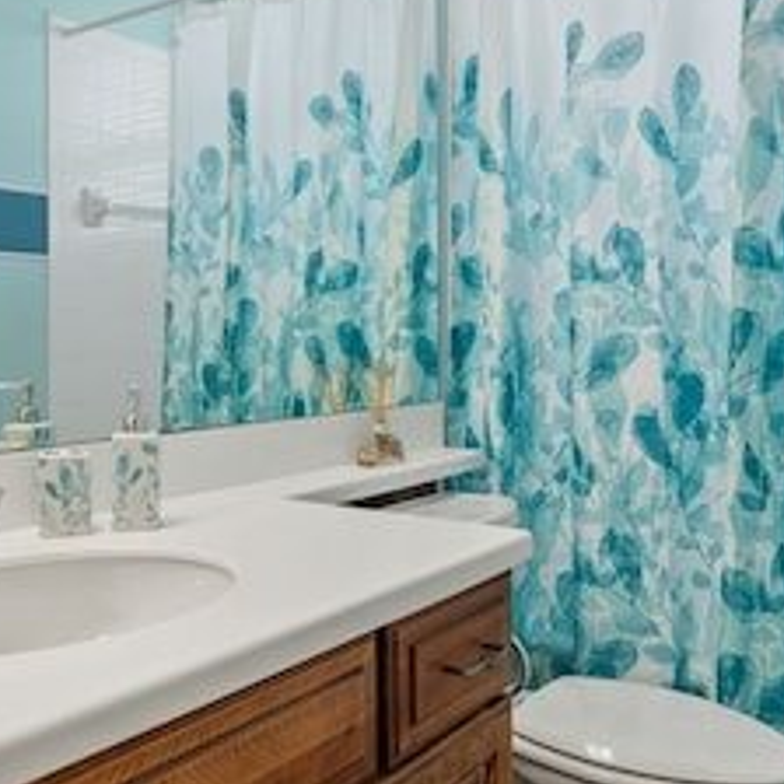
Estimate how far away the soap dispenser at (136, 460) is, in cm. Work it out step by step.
Edge pixels: (137, 388), (136, 530)
True size ≈ 18.9 cm
Apparent size = √((137 − 136)² + (530 − 388)²) = 142 px
Focal length ≈ 960 px
Distance = focal length × true size ÷ apparent size = 960 × 18.9 ÷ 142 = 127.8 cm
